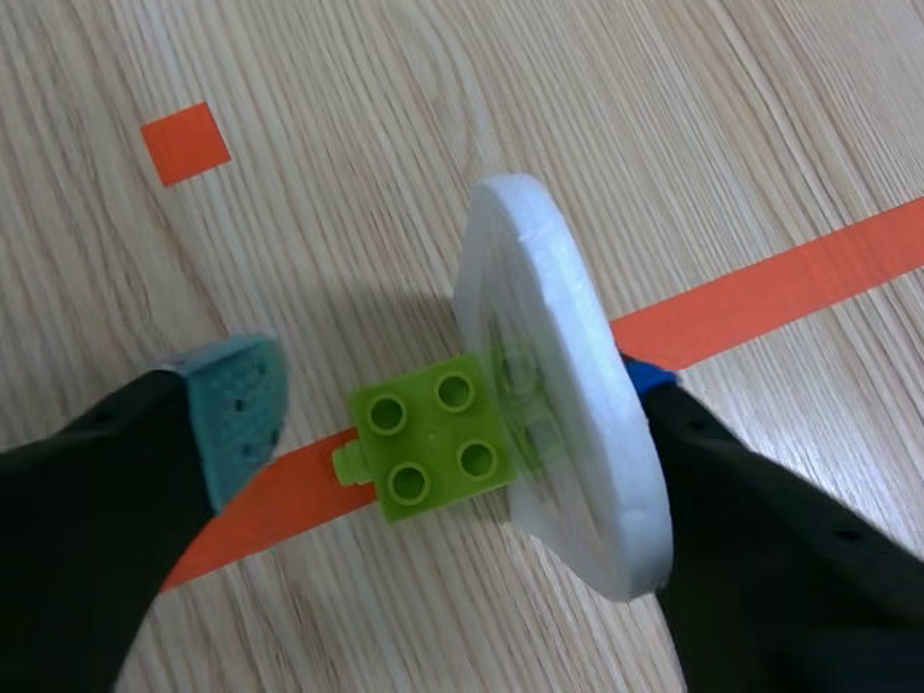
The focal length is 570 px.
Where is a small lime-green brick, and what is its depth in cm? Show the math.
Pixel: (435, 441)
Edges: (395, 377), (439, 507)
Size in pixels = sqrt((439 - 395)**2 + (507 - 377)**2) = 137 px
Physical size ~ 3.3 cm
Depth = focal length * physical size / size in pixels = 570 * 3.3 / 137 = 13.7 cm
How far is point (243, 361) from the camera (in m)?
0.139
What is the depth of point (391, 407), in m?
0.137
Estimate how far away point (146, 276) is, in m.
0.158
